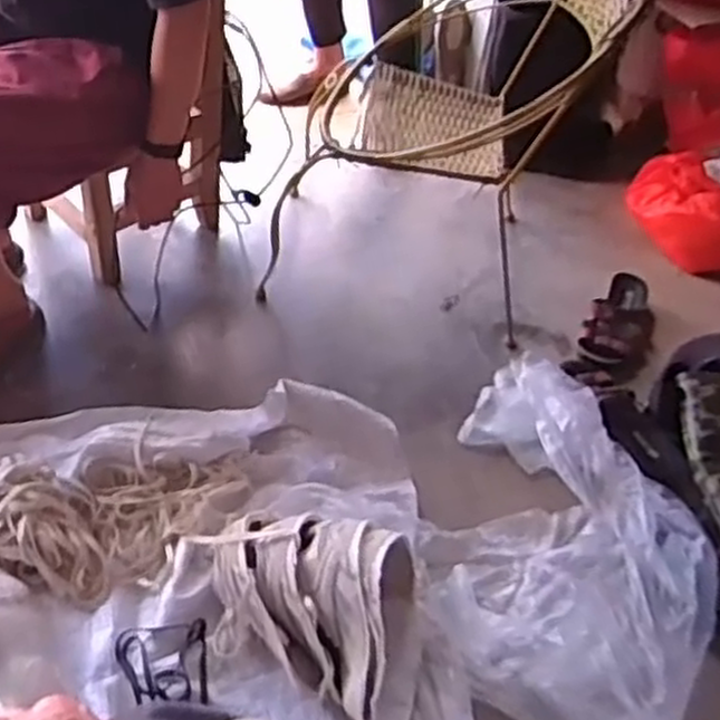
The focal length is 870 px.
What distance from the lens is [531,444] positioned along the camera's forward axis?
1.33 m

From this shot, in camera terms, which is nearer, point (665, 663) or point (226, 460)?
point (665, 663)

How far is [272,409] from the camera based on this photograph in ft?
4.33

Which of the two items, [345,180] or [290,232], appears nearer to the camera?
[290,232]

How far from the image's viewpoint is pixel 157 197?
1302 millimetres

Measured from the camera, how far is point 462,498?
4.180 ft

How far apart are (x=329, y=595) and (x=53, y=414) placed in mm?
552

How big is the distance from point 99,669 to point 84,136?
0.71 m

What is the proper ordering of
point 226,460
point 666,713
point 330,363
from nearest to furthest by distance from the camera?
1. point 666,713
2. point 226,460
3. point 330,363

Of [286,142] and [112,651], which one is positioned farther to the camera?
[286,142]

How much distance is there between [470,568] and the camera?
3.930 ft

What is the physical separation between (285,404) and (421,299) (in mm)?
395

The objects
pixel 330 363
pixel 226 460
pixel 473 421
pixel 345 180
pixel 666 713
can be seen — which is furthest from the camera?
pixel 345 180

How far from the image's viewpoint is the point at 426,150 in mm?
1263

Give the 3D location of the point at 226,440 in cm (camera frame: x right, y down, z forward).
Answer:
(-19.2, 10.8, 124.6)

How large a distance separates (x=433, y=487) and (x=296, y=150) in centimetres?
68.5

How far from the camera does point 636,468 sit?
4.274ft

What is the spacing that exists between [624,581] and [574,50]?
0.80 metres

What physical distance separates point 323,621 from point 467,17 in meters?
1.57

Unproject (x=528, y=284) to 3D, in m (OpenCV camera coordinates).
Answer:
(0.312, -0.150, 1.665)

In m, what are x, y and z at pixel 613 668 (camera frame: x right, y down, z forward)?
(0.280, 0.338, 1.075)

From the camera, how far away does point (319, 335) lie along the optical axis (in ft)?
5.14

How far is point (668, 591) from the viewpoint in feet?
3.76
